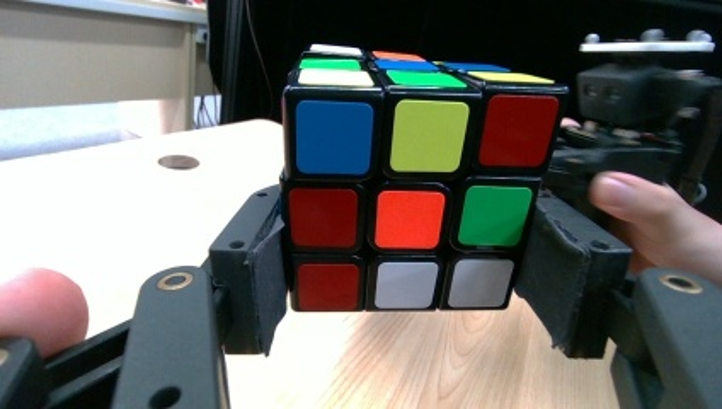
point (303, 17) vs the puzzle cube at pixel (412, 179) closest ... The puzzle cube at pixel (412, 179)
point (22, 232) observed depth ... 29.2 centimetres
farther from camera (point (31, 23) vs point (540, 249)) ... Point (31, 23)
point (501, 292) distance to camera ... 9.6 centimetres
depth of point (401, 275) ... 9.3 centimetres
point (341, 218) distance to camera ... 8.6 centimetres
